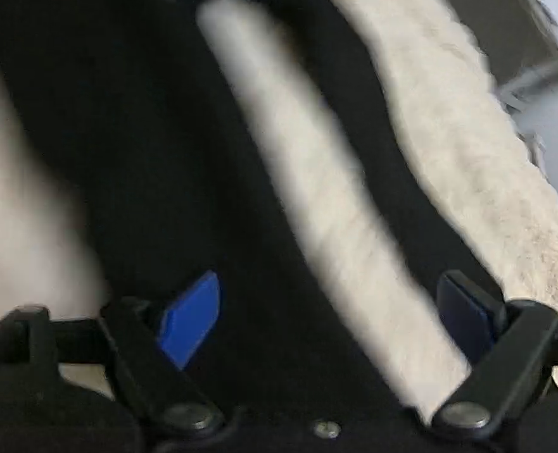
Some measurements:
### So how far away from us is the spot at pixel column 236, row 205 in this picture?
around 22.1 centimeters

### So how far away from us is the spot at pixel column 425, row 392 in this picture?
around 25.1 centimeters

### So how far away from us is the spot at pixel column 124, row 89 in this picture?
around 20.0 centimeters

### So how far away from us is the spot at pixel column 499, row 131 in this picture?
around 65.6 centimeters

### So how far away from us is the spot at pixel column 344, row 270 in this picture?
around 25.3 centimeters

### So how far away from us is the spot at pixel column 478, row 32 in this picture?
around 154.9 centimeters

